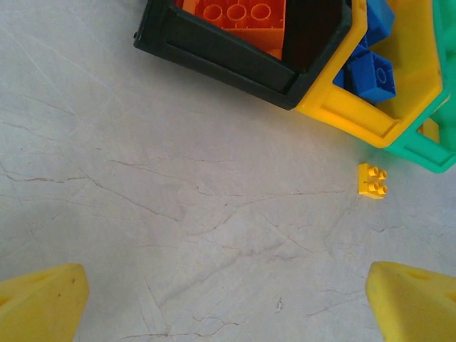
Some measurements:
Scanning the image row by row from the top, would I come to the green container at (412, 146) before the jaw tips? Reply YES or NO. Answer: YES
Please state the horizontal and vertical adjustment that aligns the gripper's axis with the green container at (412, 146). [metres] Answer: Right by 0.189 metres / down by 0.027 metres
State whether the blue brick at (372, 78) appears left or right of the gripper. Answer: Right
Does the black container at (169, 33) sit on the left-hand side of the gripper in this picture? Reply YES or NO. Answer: YES
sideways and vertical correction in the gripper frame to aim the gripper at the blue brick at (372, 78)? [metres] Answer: Right by 0.117 metres / up by 0.043 metres
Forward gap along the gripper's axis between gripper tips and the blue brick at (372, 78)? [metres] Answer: 0.161 metres
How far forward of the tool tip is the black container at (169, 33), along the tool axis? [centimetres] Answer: 10.5 centimetres
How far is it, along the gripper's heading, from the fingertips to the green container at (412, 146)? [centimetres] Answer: 19.4 centimetres
